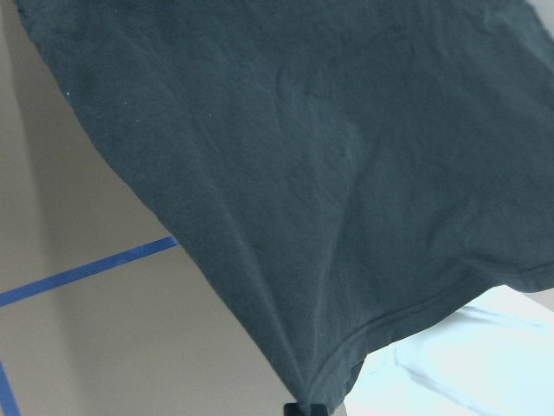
Is the camera closer to the spot at pixel 66,72 than to the spot at pixel 182,399?
Yes.
For the spot at pixel 119,94 and the spot at pixel 177,360, whose distance to the camera is larger?
The spot at pixel 177,360.
From the camera, how far is the spot at pixel 209,113? Give it in cm.
About 32.4 cm.
How far into the scene is the spot at pixel 40,129, counting from the camera? Give it in cm.
About 30.7 cm.
I want to know how far the spot at pixel 100,266 is from the camera. Give it in cm.
About 33.1 cm.
distance from the spot at pixel 66,72 to the spot at pixel 100,266? Give it in cm.
About 15.4 cm.
